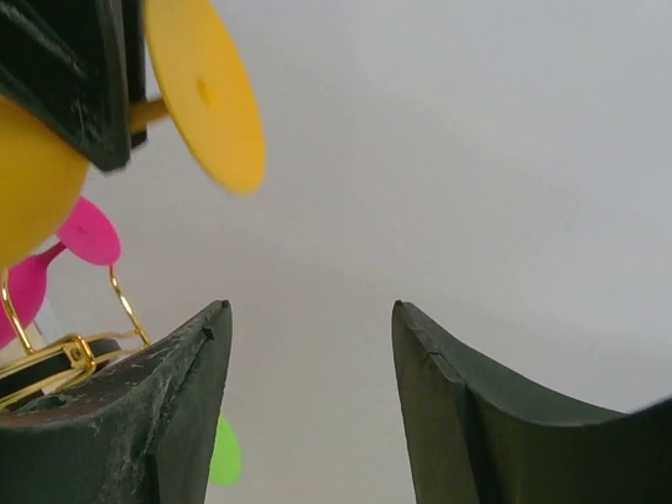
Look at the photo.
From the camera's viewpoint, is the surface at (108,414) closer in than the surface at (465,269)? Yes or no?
Yes

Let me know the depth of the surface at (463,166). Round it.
55 centimetres

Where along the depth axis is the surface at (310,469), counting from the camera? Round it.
59 centimetres

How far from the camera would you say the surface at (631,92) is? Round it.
50 centimetres

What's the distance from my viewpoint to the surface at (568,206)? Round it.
52 centimetres

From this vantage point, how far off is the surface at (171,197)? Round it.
63 centimetres

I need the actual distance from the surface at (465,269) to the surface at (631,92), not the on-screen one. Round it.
25 centimetres

